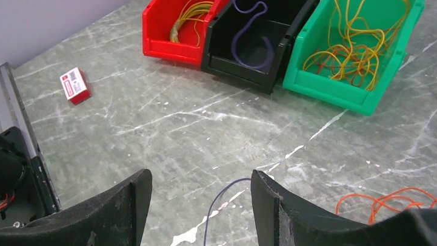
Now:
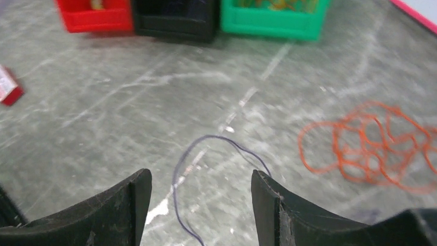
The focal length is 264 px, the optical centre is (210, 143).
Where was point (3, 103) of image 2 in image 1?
[70, 101]
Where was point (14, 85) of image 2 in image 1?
[83, 87]
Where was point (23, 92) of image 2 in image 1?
[90, 95]
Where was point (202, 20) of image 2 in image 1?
[269, 74]
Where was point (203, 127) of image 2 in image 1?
[246, 169]
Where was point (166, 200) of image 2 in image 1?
[196, 228]
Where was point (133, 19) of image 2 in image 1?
[202, 57]
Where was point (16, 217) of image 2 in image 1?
[53, 206]
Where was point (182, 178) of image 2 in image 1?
[215, 212]
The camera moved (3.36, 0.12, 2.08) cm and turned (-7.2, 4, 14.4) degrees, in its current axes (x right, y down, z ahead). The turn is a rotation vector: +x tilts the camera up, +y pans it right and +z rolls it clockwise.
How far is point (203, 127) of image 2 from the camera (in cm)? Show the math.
Match in image 1: (246, 169)
Lens distortion: small
Without the rotation = (246, 169) rotated by (7.2, -4, -14.4) degrees = (229, 129)
Shift in x = 229 - 203 = 26 px
Pixels from centre = 229 - 210 = 19 px
Depth = (focal length * move right - pixels from centre * move ahead) / shift = (264 * 3.36 - 19 * 2.08) / 26 = (887.04 - 39.52) / 26 = 847.52 / 26 = 32.6 cm
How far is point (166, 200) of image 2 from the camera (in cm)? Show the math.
Match in image 1: (196, 228)
Lens distortion: small
Without the rotation = (196, 228) rotated by (7.2, -4, -14.4) degrees = (195, 196)
Shift in x = 195 - 166 = 29 px
Pixels from centre = 195 - 210 = -15 px
Depth = (focal length * move right - pixels from centre * move ahead) / shift = (264 * 3.36 - (-15) * 2.08) / 29 = (887.04 - (-31.2)) / 29 = 918.24 / 29 = 31.7 cm
